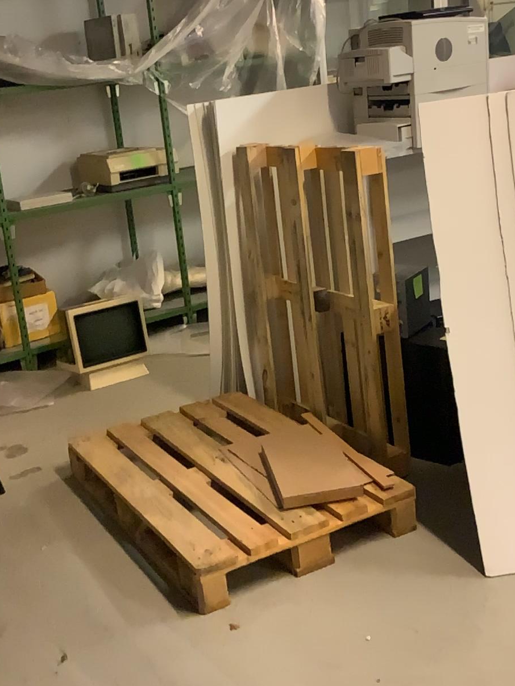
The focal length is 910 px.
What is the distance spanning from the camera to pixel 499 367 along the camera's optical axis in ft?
8.99

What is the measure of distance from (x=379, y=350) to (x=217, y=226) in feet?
3.24

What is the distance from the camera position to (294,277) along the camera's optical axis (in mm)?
3605

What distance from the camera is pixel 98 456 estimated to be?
3.43 m

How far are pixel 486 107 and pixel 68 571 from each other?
1.95m

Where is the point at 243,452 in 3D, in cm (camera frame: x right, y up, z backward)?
(-5, -40, -335)

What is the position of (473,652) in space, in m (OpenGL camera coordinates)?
(0.54, -0.78, -2.38)

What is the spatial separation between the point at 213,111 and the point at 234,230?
51 cm

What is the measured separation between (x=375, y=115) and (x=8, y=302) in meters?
2.23

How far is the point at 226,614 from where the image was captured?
104 inches

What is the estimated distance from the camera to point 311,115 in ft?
12.5

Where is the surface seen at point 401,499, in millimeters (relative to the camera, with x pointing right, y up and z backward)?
(457, -497, -2955)

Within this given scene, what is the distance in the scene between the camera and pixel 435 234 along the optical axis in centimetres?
269

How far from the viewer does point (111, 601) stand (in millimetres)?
2768

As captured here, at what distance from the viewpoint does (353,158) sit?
9.95ft

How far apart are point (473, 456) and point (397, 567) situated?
40 centimetres

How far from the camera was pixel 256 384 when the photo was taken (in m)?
4.05
